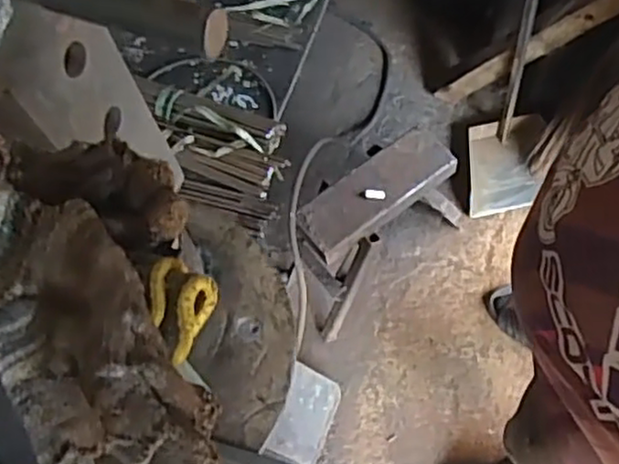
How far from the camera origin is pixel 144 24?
20.32 inches

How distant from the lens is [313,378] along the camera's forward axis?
118.1 centimetres

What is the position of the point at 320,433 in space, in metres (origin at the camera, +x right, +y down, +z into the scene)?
(0.021, 0.347, 1.173)

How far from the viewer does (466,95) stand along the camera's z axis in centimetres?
147.2

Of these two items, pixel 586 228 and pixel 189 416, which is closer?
pixel 586 228

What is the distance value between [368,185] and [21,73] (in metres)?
0.66

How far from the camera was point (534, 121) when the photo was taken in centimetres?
141.6

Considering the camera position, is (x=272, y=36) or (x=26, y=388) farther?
(x=272, y=36)

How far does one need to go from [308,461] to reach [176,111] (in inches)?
23.80

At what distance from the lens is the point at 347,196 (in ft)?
3.69

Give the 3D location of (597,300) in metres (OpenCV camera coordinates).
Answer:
(0.131, 0.031, 0.304)

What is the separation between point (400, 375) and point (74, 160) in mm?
984

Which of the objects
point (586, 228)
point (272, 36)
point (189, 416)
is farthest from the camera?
point (272, 36)

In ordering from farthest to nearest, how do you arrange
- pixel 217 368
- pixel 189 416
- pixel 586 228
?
pixel 217 368, pixel 189 416, pixel 586 228

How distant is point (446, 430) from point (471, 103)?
0.71m

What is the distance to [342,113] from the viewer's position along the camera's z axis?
151.8 centimetres

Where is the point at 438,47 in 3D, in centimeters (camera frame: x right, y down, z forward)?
(30.5, -42.7, 162.7)

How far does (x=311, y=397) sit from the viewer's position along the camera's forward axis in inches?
46.40

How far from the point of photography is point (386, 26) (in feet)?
5.29

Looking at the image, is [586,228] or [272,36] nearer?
[586,228]

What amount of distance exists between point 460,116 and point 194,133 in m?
0.70

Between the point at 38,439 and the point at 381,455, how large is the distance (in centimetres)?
97.6

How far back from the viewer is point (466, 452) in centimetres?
124.5
